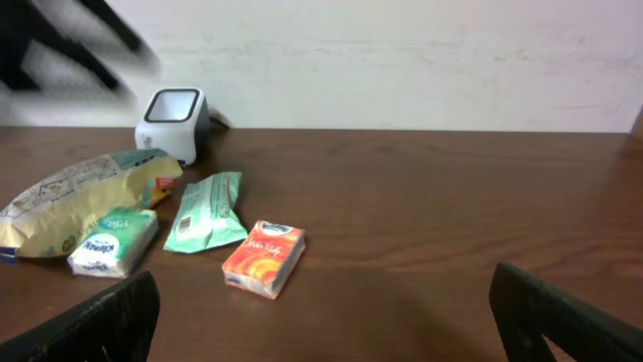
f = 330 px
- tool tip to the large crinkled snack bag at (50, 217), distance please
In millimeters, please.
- 330 mm.
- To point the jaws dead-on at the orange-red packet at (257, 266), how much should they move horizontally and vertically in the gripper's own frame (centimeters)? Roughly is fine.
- 5 cm to the left, then 12 cm down.
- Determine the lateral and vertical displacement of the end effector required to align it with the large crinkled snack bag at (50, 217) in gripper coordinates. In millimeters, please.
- 255 mm to the left, then 89 mm down.
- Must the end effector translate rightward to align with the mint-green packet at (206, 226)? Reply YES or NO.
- NO.
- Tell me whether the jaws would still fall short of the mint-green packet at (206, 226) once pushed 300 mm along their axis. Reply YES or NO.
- NO.
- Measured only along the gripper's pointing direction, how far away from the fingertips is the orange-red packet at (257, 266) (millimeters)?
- 155 mm.
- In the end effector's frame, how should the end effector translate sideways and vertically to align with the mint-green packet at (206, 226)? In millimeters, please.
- 114 mm to the left, then 108 mm down.
